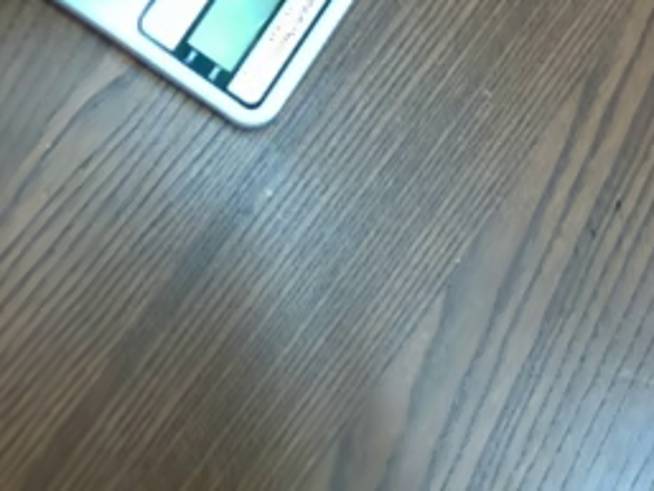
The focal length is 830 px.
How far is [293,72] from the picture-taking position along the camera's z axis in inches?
12.32

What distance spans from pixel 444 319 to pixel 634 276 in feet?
0.272

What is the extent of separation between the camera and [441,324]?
13.25 inches

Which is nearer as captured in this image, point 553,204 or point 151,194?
point 151,194

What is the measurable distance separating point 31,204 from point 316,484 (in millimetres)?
155

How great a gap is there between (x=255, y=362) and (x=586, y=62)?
184 millimetres

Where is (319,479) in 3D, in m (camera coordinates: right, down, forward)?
(-0.004, 0.091, 0.329)

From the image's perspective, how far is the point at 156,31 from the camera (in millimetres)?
301

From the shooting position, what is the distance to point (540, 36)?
1.126 ft

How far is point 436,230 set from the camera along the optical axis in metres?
0.336

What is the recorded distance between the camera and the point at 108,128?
317mm

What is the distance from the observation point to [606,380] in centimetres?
34.7

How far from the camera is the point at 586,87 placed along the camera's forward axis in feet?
1.135

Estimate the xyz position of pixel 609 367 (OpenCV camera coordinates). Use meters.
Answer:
(0.115, 0.050, 0.347)

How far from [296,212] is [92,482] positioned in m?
0.130

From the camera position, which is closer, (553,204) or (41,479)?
(41,479)

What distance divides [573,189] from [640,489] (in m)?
0.125

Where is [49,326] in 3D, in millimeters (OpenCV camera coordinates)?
(-107, 31, 314)

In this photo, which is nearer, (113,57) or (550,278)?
(113,57)

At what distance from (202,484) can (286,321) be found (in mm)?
70

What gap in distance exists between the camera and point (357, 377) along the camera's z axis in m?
0.332
